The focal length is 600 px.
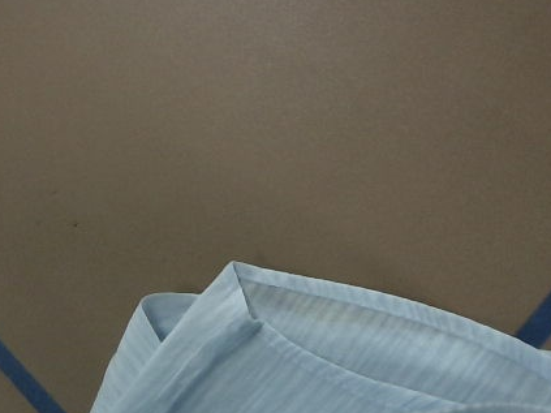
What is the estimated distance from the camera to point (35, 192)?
29.7 cm

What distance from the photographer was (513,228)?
0.244m

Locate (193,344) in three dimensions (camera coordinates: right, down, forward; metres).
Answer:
(-0.036, 0.061, 0.266)

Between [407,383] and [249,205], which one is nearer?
[407,383]

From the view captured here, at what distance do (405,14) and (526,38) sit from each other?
5.0cm

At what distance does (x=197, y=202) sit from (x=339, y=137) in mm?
71

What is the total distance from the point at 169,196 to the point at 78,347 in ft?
0.274

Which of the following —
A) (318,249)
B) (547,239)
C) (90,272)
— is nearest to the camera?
(547,239)

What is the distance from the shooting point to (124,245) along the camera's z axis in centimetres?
28.3

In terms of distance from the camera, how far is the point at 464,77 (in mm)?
257

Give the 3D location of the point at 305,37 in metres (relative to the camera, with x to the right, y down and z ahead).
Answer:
(0.014, -0.078, 0.276)

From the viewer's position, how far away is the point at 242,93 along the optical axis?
280 mm

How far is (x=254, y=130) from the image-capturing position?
27.6cm

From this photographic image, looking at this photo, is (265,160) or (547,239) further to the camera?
(265,160)

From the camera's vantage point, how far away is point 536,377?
23.3 centimetres

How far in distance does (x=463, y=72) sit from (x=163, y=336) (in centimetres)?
17.5

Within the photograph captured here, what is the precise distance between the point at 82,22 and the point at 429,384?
240mm

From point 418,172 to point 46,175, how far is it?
0.180 m

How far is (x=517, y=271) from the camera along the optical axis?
0.242 metres

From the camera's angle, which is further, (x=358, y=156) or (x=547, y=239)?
(x=358, y=156)

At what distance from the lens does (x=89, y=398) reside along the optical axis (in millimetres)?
277

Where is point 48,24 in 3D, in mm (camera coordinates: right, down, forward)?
(-121, -97, 311)

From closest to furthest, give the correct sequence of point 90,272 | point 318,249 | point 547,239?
1. point 547,239
2. point 318,249
3. point 90,272
